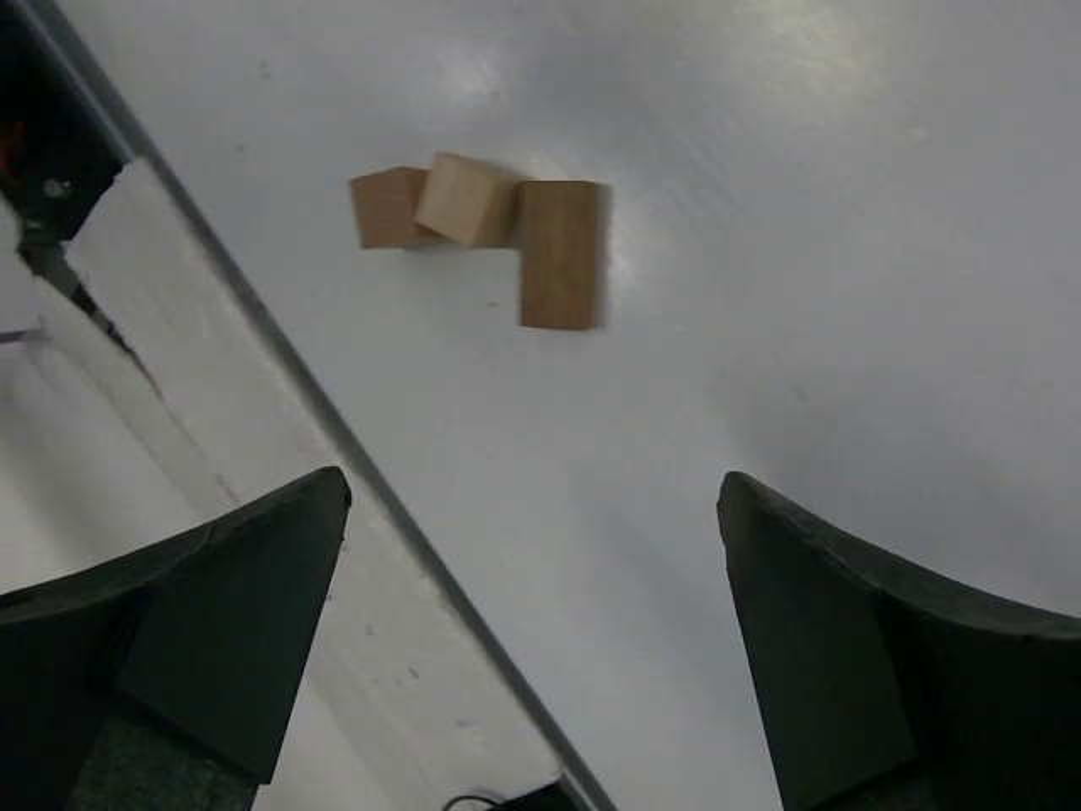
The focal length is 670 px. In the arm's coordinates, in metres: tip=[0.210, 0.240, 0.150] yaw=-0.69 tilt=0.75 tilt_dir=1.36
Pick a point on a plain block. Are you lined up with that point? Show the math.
Plain block: pixel (561, 210)
Spot straight below the gripper: (678, 376)
Offset right in the picture ≈ -0.046 m
Offset up in the picture ≈ 0.066 m
Picture right, in the arm's axes = (cos(yaw), sin(yaw)) = (cos(-0.69), sin(-0.69)) = (0.771, -0.637)
Picture up, in the arm's axes = (-sin(yaw), cos(yaw)) = (0.637, 0.771)
Move = offset right * picture right + offset up * picture up = -0.046 * (0.771, -0.637) + 0.066 * (0.637, 0.771) = (0.007, 0.080) m
New position = tip + move = (0.210, 0.240) + (0.007, 0.080) = (0.217, 0.320) m
Length of the move = sqrt(0.007^2 + 0.080^2) = 0.080 m
Lined up (within 0.02 m)? 0.080 >= 0.02, so no
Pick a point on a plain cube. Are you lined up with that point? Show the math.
Plain cube: pixel (467, 201)
Spot straight below the gripper: (678, 376)
Offset right in the picture ≈ -0.079 m
Offset up in the picture ≈ 0.069 m
Picture right, in the arm's axes = (cos(yaw), sin(yaw)) = (cos(-0.69), sin(-0.69)) = (0.771, -0.637)
Picture up, in the arm's axes = (-sin(yaw), cos(yaw)) = (0.637, 0.771)
Move = offset right * picture right + offset up * picture up = -0.079 * (0.771, -0.637) + 0.069 * (0.637, 0.771) = (-0.017, 0.104) m
New position = tip + move = (0.210, 0.240) + (-0.017, 0.104) = (0.193, 0.344) m
Length of the move = sqrt((-0.017)^2 + 0.104^2) = 0.105 m
Lined up (within 0.02 m)? 0.105 >= 0.02, so no
